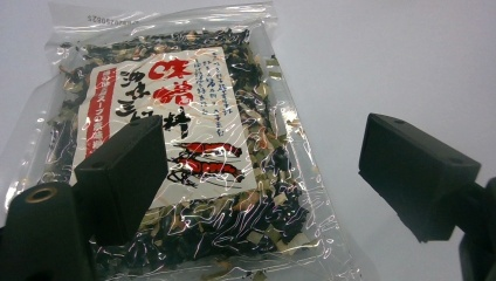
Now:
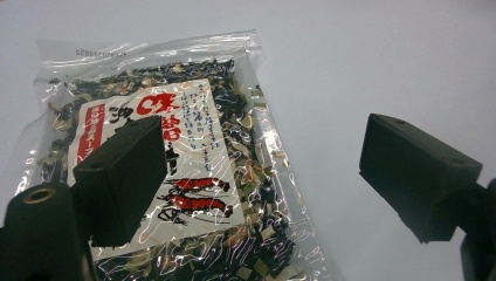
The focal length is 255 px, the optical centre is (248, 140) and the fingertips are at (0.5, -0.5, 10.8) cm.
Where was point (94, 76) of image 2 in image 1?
[106, 42]
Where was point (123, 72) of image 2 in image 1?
[135, 38]
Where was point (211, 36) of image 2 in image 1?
[225, 7]
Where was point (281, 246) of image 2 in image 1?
[293, 213]
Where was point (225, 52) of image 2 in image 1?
[240, 22]
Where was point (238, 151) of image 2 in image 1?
[251, 118]
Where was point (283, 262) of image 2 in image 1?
[295, 229]
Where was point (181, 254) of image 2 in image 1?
[190, 216]
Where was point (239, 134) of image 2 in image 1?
[253, 101]
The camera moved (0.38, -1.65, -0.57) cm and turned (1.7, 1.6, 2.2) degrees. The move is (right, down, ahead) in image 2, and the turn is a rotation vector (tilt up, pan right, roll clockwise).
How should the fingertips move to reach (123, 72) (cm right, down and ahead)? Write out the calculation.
Match in image 1: (135, 38)
Lens distortion: small
With the camera's turn undone = (135, 38) rotated by (-1.7, -1.6, -2.2) degrees = (124, 50)
Disparity in y = 50 - 72 = -22 px
Pixels from centre = 50 - 140 = -90 px
Depth = (focal length * move down - pixels from centre * move ahead) / disparity = (255 * (-1.65) - (-90) * (-0.57)) / (-22) = (-420.75 - 51.3) / (-22) = -472.05 / (-22) = 21.5 cm
Right of the camera = (x - centre x) * depth / focal length = (123 - 248) * 21.5 / 255 = -10.5 cm
Down from the camera = (y - centre y) * depth / focal length = (72 - 140) * 21.5 / 255 = -5.7 cm
Offset = (right, down, depth) - fingertips = (-10.5, -5.7, 21.5) - (0.5, -0.5, 10.8) = (-11.0, -5.2, 10.7) cm
Is that point where the fingertips would close? no
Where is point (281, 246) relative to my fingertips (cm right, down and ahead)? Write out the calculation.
Match in image 1: (293, 213)
Lens distortion: small
With the camera's turn undone = (293, 213) rotated by (-1.7, -1.6, -2.2) degrees = (289, 219)
Disparity in y = 219 - 246 = -27 px
Pixels from centre = 219 - 140 = 79 px
Depth = (focal length * move down - pixels from centre * move ahead) / disparity = (255 * (-1.65) - 79 * (-0.57)) / (-27) = (-420.75 - (-45.03)) / (-27) = -375.72 / (-27) = 13.9 cm
Right of the camera = (x - centre x) * depth / focal length = (281 - 248) * 13.9 / 255 = 1.8 cm
Down from the camera = (y - centre y) * depth / focal length = (246 - 140) * 13.9 / 255 = 5.8 cm
Offset = (right, down, depth) - fingertips = (1.8, 5.8, 13.9) - (0.5, -0.5, 10.8) = (1.3, 6.3, 3.1) cm
Is that point where the fingertips would close? no
